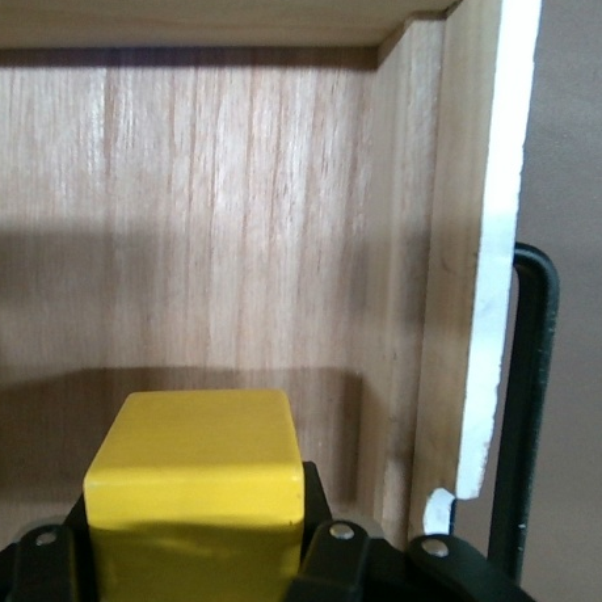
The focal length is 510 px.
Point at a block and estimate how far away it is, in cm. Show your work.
Pixel: (194, 481)
Endpoints: (85, 502), (303, 502)
Size in pixels = 303 - 85 = 218 px
Actual size: about 5.0 cm
Distance from the camera = focal length * actual size / size in pixels = 510 * 5.0 / 218 = 11.7 cm
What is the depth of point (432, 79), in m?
0.140
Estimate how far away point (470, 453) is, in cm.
13.5
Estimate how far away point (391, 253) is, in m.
0.162
